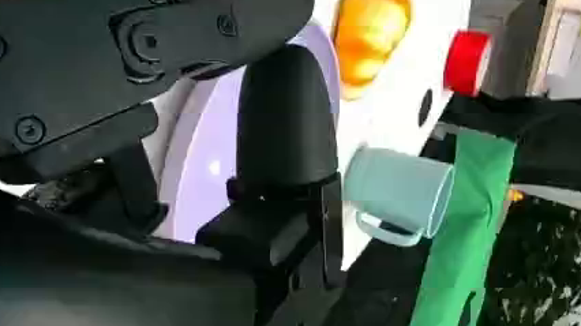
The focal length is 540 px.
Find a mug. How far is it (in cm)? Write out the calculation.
Pixel: (398, 197)
Edges: (384, 240), (404, 153)
Apparent span = √((404 − 384)² + (240 − 153)²) = 89 px
Real span ≈ 9.1 cm
Depth = focal length × real span ÷ apparent span = 540 × 9.1 ÷ 89 = 55.2 cm
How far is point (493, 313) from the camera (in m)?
4.043
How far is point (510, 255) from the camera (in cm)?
408.6
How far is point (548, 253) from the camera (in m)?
4.056
